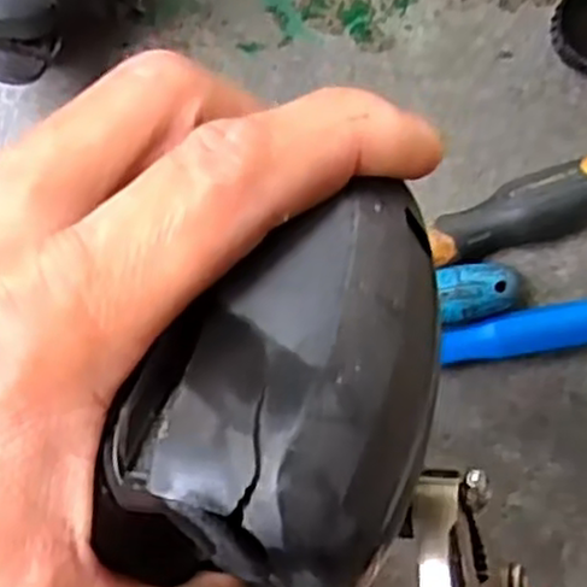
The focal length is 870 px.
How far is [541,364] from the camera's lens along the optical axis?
17.86 inches

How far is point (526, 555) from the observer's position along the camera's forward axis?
45.5 cm

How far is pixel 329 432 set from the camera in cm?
13.3

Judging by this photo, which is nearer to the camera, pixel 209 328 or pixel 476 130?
pixel 209 328

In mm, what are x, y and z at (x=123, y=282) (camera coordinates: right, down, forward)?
(-26, -2, 133)

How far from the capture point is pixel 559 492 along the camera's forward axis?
0.454 meters

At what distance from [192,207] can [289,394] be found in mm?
33

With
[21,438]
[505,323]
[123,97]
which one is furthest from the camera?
[505,323]

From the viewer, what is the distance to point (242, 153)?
141 millimetres

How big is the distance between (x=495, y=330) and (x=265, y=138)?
1.016 ft

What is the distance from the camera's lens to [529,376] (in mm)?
452

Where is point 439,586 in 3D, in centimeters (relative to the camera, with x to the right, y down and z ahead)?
(3.1, 6.3, 18.3)

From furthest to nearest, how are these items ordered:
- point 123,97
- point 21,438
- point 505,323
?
1. point 505,323
2. point 123,97
3. point 21,438

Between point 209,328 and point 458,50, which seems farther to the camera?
point 458,50

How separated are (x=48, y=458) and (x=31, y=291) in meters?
0.027

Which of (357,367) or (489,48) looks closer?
(357,367)

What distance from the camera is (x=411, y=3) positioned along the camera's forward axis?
17.86 inches

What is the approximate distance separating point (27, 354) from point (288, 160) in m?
0.052

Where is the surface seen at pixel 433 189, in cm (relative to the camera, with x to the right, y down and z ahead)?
(7.2, -5.3, 45.5)

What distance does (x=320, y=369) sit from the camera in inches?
5.37

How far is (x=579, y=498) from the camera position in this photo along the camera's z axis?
0.454m

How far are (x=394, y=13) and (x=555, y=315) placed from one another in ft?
0.567

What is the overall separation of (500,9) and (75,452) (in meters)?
0.387
